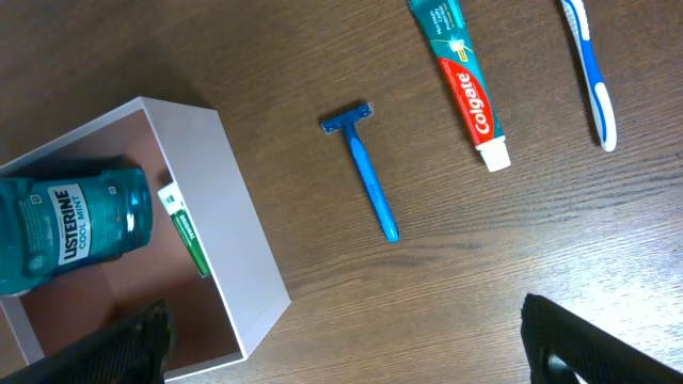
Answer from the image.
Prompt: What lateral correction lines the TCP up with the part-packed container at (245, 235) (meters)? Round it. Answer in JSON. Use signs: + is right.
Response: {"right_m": -0.08}

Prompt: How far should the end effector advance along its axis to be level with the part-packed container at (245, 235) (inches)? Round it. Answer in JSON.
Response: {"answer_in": 7}

